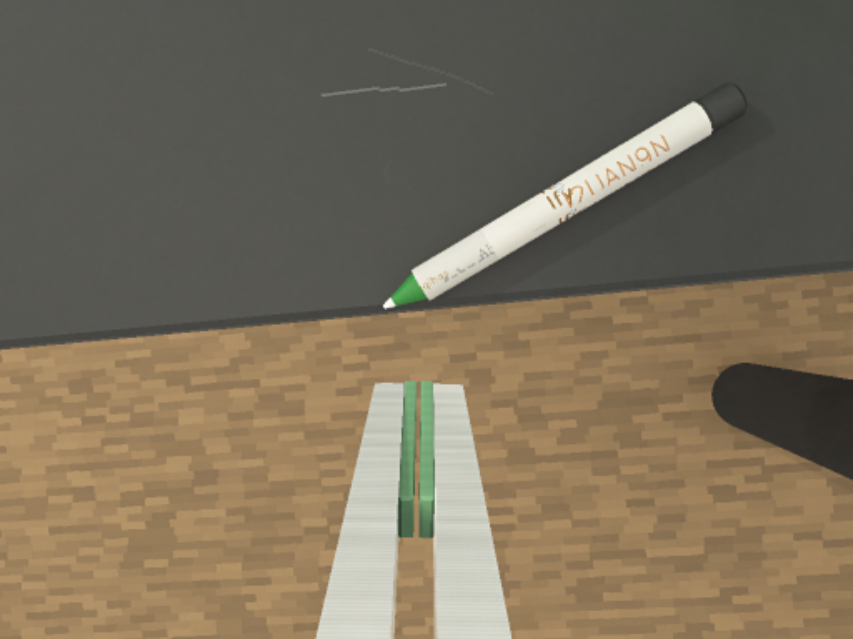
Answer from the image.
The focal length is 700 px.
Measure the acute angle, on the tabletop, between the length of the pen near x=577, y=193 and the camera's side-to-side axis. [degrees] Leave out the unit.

30

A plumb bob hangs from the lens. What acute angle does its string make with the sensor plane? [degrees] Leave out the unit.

84

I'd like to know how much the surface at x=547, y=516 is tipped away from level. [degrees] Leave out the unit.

0

